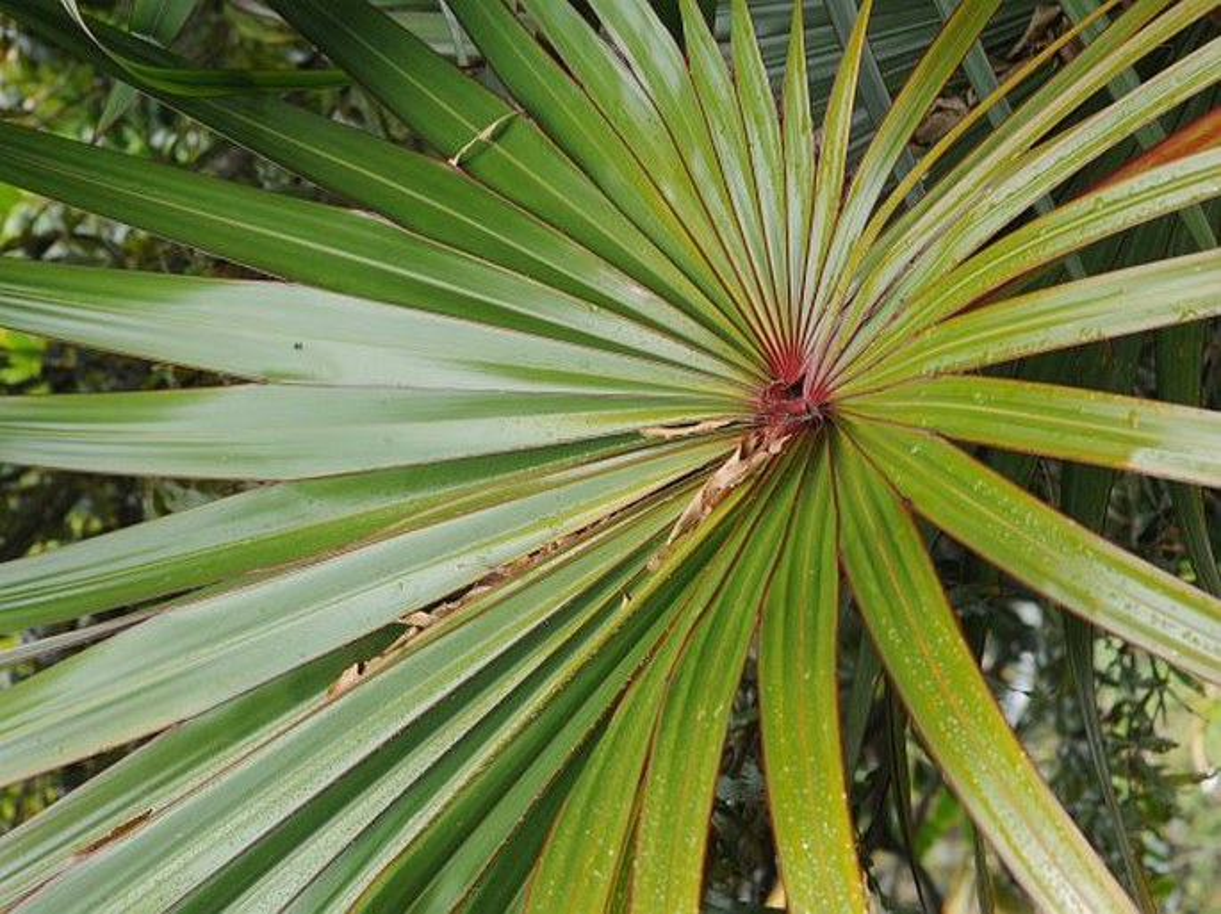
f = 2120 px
0.041 m of clearance, enough for the brown dead frond piece at (729, 478)?
Answer:
yes
So how far away from us is the brown dead frond piece at (729, 478) in this picture in m? Round it.
Answer:
1.4 m
How long is the brown dead frond piece at (729, 478), measured along its longest visible side in m? Round it.
Answer:
0.1 m
